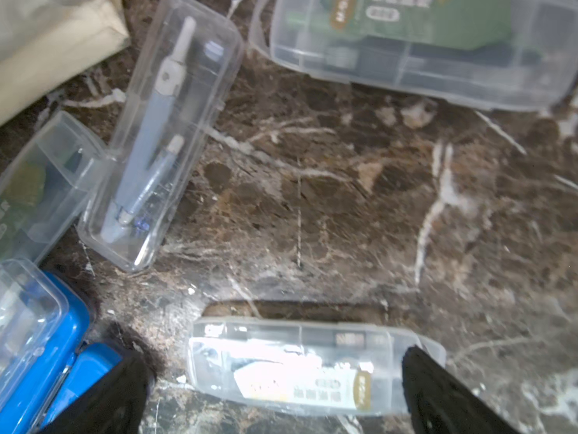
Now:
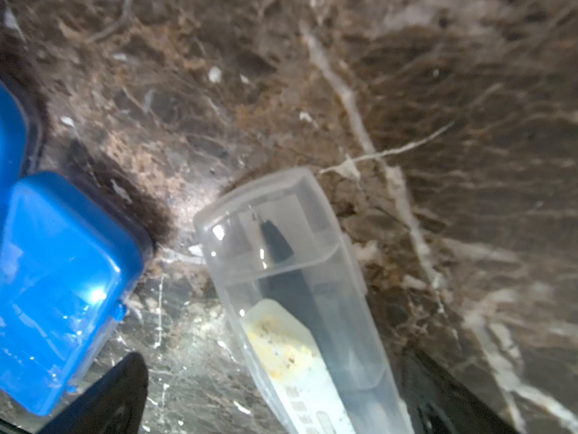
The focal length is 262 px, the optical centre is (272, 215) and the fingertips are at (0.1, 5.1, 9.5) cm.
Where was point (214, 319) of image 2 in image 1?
[192, 425]
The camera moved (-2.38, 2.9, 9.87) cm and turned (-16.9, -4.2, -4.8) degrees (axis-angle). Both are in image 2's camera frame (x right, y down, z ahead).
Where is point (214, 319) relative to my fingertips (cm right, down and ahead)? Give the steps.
In image 1: (192, 425)
Lens distortion: small
Without the rotation = (192, 425) rotated by (16.9, 4.2, 4.8) degrees = (212, 312)
Parallax in y = 312 - 319 = -7 px, too small to triangulate
Estimated depth ≈ 11.4 cm
Right of the camera ≈ -2.5 cm
Down from the camera ≈ 4.2 cm
Offset = (right, down, depth) - fingertips = (-2.5, 4.2, 11.4) - (0.1, 5.1, 9.5) = (-2.6, -0.9, 1.9) cm
Between the fingers? no
